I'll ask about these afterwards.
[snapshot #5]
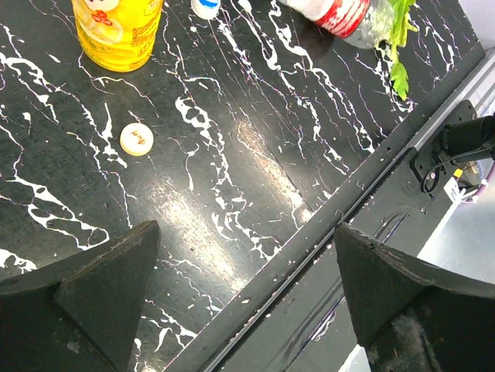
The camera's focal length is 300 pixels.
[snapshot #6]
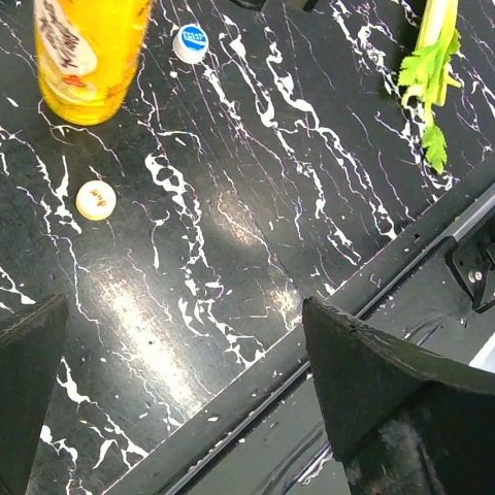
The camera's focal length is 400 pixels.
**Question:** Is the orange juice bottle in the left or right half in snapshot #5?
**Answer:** left

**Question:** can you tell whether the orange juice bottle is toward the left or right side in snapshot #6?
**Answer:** left

